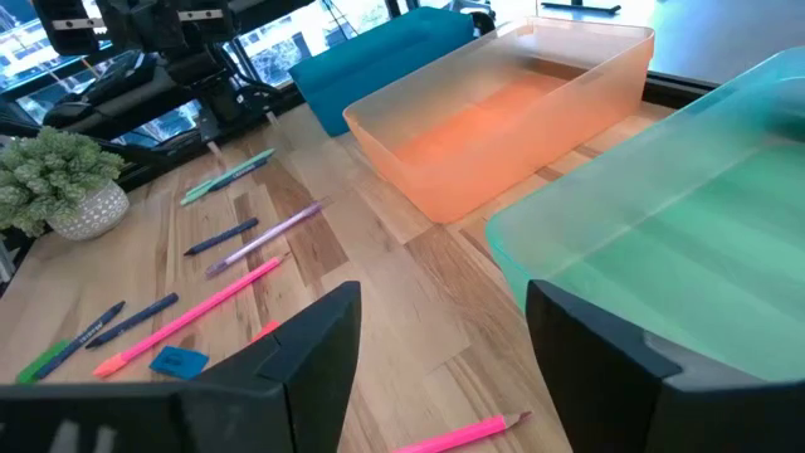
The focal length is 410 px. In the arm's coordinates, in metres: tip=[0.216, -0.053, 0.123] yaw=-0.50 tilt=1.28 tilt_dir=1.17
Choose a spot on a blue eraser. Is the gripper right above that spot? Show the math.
Blue eraser: at (180, 363)
Going straight down, the gripper lands: below the image
Error right in the image ≈ -0.246 m
Error up in the image ≈ 0.112 m
Image right, in the arm's axes = (cos(yaw), sin(yaw)) = (cos(-0.50), sin(-0.50)) = (0.878, -0.479)
Image up, in the arm's axes = (-sin(yaw), cos(yaw)) = (0.479, 0.878)
Move = error right * image right + error up * image up = -0.246 * (0.878, -0.479) + 0.112 * (0.479, 0.878) = (-0.162, 0.216) m
New position = tip + move = (0.216, -0.053) + (-0.162, 0.216) = (0.054, 0.163) m
Length of the move = sqrt((-0.162)^2 + 0.216^2) = 0.270 m
Lined up (within 0.02 m)? 0.270 >= 0.02, so no
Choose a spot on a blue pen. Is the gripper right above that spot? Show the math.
Blue pen: at (77, 344)
Going straight down, the gripper lands: below the image
Error right in the image ≈ -0.388 m
Error up in the image ≈ 0.160 m
Image right, in the arm's axes = (cos(yaw), sin(yaw)) = (cos(-0.50), sin(-0.50)) = (0.878, -0.479)
Image up, in the arm's axes = (-sin(yaw), cos(yaw)) = (0.479, 0.878)
Move = error right * image right + error up * image up = -0.388 * (0.878, -0.479) + 0.160 * (0.479, 0.878) = (-0.264, 0.326) m
New position = tip + move = (0.216, -0.053) + (-0.264, 0.326) = (-0.048, 0.273) m
Length of the move = sqrt((-0.264)^2 + 0.326^2) = 0.419 m
Lined up (within 0.02 m)? 0.419 >= 0.02, so no
